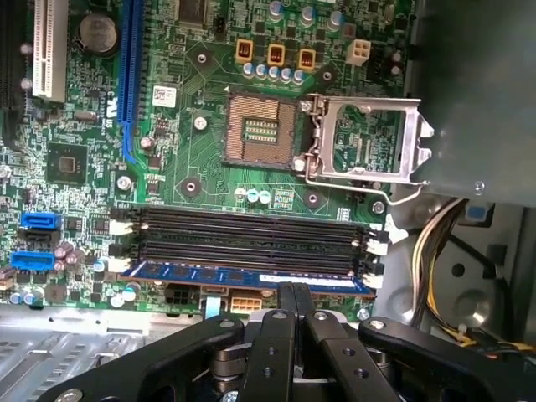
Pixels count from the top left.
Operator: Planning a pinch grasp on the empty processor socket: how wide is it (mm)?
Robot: approx. 39 millimeters
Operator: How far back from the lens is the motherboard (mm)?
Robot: approx. 198 millimeters
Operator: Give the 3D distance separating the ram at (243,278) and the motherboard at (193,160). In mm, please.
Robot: approx. 75 millimeters
